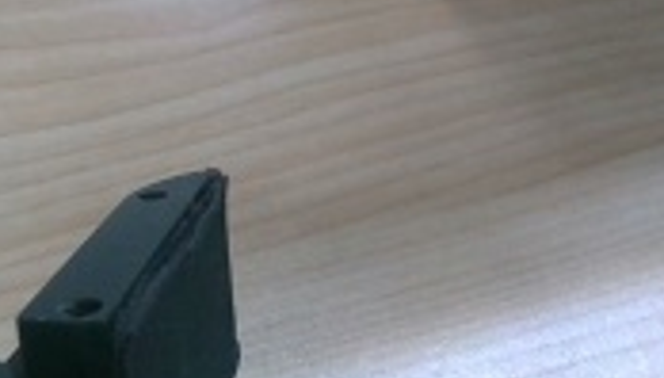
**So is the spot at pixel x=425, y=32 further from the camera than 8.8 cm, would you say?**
yep

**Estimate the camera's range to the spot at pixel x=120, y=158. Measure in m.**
The spot at pixel x=120, y=158 sits about 0.181 m away.

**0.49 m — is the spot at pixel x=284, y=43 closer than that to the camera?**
yep

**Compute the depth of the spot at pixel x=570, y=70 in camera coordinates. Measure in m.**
It's about 0.214 m away.

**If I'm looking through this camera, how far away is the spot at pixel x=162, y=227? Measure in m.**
About 0.092 m from the camera.

